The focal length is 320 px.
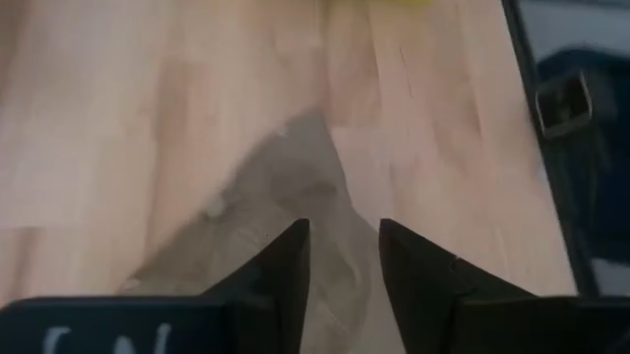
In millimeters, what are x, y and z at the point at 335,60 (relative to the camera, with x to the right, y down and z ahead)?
(16, -112, 298)

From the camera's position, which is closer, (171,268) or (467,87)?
(171,268)

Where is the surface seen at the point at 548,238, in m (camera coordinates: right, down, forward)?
(0.205, 0.052, 0.280)

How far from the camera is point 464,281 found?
6.3 centimetres

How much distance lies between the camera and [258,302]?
2.22 inches

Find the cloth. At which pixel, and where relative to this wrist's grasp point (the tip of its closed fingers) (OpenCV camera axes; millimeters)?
(285, 187), offset (-35, -14, 145)

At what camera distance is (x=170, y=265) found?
0.218 meters

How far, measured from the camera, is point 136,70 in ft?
0.866

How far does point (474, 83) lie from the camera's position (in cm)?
31.6

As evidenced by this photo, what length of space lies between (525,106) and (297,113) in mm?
231

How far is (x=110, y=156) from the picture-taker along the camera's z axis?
24.1cm

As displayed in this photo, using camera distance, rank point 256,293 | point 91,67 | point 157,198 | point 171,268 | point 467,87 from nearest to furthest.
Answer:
1. point 256,293
2. point 171,268
3. point 157,198
4. point 91,67
5. point 467,87

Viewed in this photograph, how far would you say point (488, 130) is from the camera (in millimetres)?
303

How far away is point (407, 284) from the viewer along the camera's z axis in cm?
8.1

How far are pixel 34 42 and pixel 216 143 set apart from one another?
0.170 meters

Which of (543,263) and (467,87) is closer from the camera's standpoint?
(543,263)

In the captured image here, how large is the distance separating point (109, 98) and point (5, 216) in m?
0.109

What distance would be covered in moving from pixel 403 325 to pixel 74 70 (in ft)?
1.007
